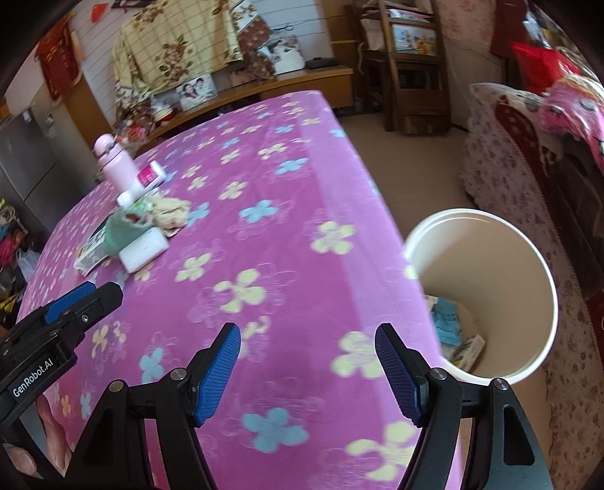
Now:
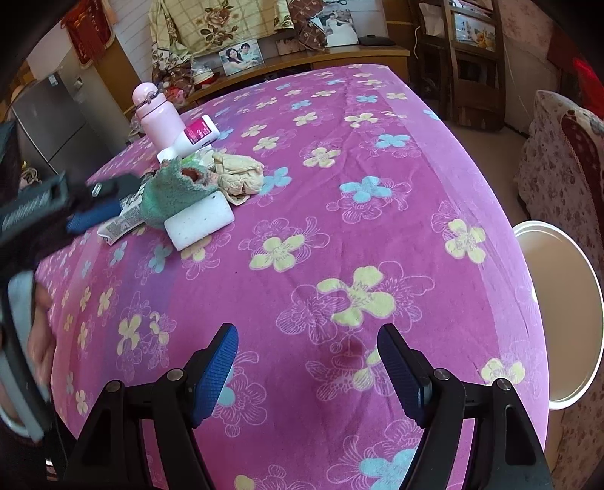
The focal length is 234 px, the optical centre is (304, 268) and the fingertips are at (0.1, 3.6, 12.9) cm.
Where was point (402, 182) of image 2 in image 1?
[288, 200]
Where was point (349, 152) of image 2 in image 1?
[253, 183]
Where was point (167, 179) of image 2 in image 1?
[117, 222]
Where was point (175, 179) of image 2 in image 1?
[121, 222]
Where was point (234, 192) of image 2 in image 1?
[167, 227]
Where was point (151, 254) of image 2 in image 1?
[115, 279]
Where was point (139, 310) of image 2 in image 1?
[107, 321]
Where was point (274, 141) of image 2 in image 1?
[203, 180]
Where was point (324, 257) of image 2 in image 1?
[222, 266]
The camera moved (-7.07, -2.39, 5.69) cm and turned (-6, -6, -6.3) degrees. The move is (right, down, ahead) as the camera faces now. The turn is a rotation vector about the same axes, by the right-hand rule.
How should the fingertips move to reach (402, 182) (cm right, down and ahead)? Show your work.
Same point in image 1: (288, 200)
Lens distortion: too large to triangulate
Depth ≈ 18.6 cm
Right of the camera ≈ 8.8 cm
Down from the camera ≈ -7.7 cm
Offset = (right, down, depth) − fingertips = (8.8, -7.7, 18.6) − (0.1, 3.6, 12.9) = (8.7, -11.3, 5.7) cm
If I closed now, would that point be between the fingertips? no
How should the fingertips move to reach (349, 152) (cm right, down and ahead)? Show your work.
Same point in image 1: (253, 183)
Lens distortion: too large to triangulate
Depth ≈ 22.4 cm
Right of the camera ≈ 4.8 cm
Down from the camera ≈ -12.3 cm
Offset = (right, down, depth) − fingertips = (4.8, -12.3, 22.4) − (0.1, 3.6, 12.9) = (4.7, -15.9, 9.5) cm
If I closed now, would that point be between the fingertips? no
